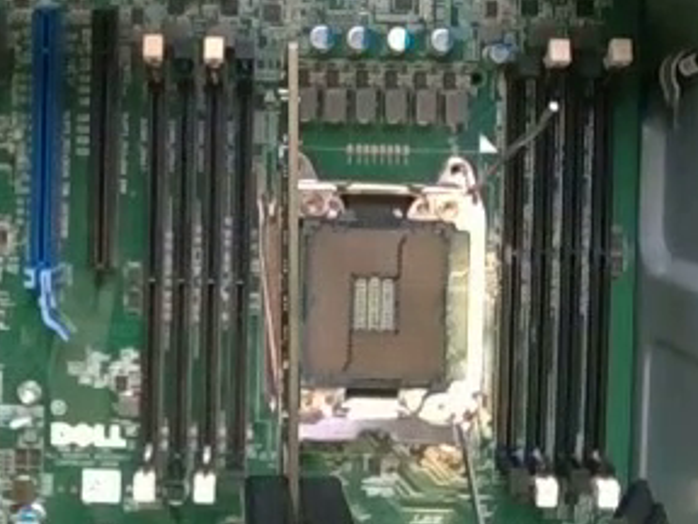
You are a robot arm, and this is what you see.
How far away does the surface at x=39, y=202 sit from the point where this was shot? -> ~32.5 centimeters
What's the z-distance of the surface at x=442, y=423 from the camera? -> ~35.1 centimeters
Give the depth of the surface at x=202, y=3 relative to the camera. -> ~33.0 centimeters
